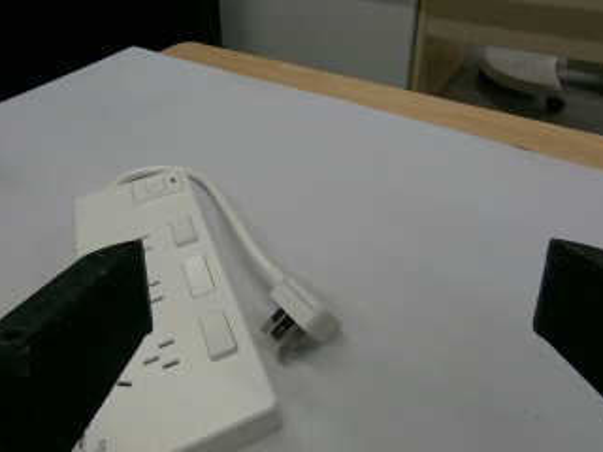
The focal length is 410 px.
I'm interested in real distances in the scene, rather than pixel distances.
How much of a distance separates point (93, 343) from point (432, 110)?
1.489 feet

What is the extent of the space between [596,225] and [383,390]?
0.672 feet

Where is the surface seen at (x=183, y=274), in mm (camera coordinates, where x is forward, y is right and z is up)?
(246, -71, -29)

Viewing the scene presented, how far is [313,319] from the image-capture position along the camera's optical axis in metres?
0.210

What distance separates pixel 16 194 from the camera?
0.355m

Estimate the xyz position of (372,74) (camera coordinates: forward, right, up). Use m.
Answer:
(1.466, 0.253, 0.545)

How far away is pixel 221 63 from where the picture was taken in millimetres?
584

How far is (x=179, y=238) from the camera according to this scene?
266 mm

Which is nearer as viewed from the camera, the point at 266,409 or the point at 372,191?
the point at 266,409

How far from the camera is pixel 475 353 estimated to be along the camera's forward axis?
224 millimetres

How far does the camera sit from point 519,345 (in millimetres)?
226

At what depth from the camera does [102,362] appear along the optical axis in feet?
0.243

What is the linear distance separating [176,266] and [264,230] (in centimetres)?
7.6

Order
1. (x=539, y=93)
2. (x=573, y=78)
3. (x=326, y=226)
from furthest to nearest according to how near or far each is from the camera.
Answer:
(x=573, y=78) → (x=539, y=93) → (x=326, y=226)

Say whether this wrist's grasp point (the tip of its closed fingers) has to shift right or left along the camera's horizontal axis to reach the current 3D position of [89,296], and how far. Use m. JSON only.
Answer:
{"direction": "left", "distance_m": 0.047}

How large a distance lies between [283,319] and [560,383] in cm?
15.0

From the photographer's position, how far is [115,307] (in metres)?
0.079

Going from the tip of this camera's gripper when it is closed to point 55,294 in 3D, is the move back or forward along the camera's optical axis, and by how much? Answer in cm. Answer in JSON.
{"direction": "back", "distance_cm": 4.3}

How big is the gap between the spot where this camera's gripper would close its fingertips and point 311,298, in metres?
0.106

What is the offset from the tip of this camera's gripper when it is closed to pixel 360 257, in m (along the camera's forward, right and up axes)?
(0.169, 0.031, -0.013)

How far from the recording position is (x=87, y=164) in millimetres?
383

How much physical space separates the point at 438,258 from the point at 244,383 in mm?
153

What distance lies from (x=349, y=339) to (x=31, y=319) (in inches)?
7.59

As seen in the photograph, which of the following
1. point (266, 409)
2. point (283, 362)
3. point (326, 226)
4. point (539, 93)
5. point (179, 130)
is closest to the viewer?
point (266, 409)

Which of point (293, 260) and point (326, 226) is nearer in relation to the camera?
point (293, 260)

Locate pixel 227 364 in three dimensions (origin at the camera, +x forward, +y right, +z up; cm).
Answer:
(20.2, -3.7, -6.8)
